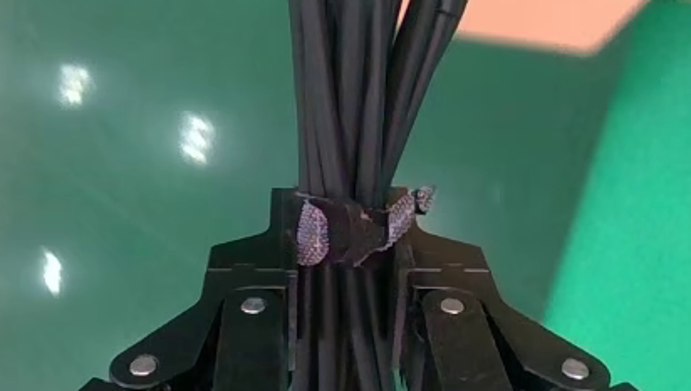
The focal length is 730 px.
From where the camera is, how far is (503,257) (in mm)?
454

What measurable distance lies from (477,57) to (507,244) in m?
0.116

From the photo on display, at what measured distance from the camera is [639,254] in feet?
1.308

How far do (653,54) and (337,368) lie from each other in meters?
0.307

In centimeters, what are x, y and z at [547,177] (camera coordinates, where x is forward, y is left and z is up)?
(43.1, -11.6, 1.1)

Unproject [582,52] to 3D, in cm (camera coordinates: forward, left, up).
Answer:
(41.3, -13.0, 7.9)

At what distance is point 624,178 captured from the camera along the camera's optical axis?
40.2cm

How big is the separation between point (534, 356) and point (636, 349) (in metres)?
0.321

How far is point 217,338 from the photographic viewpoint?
119 millimetres

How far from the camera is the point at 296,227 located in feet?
0.465

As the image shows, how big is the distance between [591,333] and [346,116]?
1.074ft

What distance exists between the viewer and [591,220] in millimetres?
416

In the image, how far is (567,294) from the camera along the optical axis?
429 mm

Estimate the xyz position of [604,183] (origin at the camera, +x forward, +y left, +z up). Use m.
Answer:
(0.409, -0.141, 0.006)

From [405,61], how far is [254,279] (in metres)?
0.050

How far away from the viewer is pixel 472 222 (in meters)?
0.467

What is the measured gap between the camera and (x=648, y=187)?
1.288 ft
